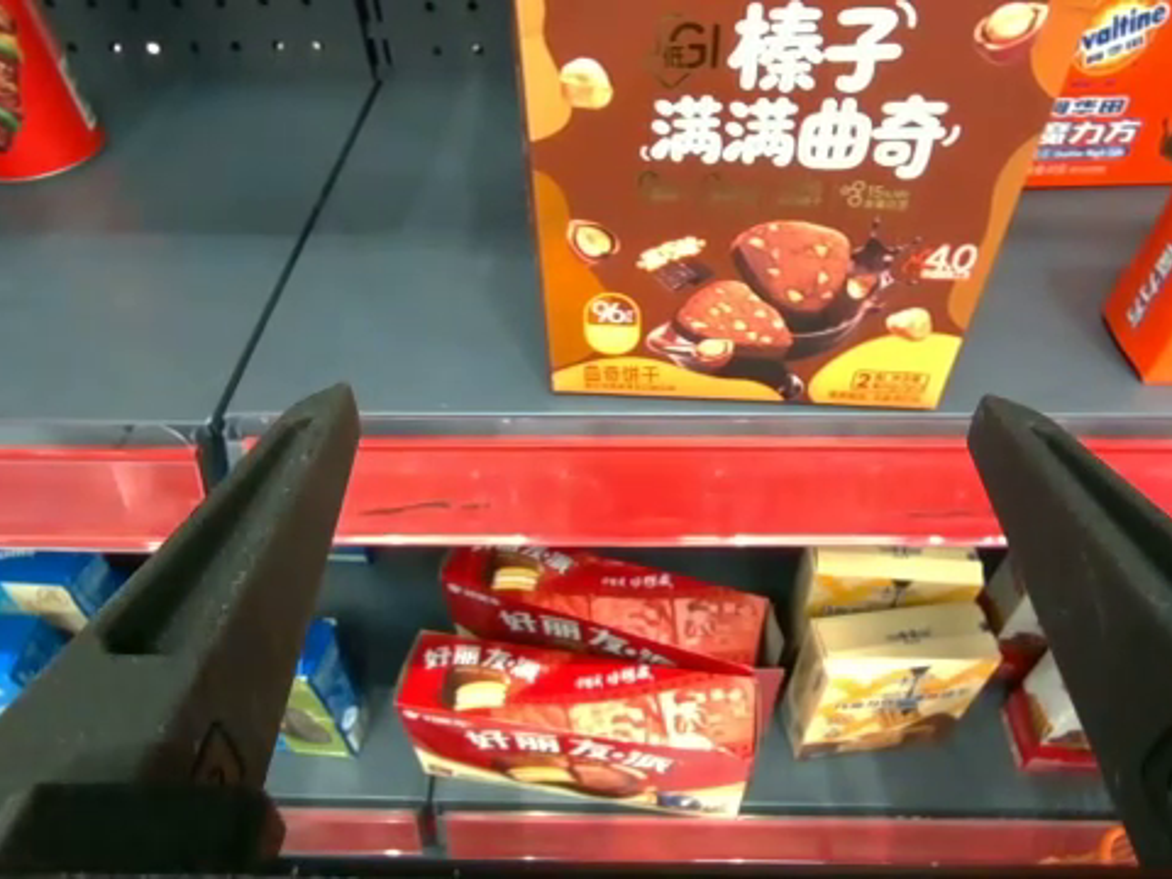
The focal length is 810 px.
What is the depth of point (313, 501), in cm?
10.3
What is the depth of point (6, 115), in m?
0.384
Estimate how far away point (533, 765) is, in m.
0.551
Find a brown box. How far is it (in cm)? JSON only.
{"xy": [897, 667], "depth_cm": 52.3}
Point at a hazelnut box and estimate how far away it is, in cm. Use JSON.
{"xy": [782, 142], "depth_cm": 20.6}
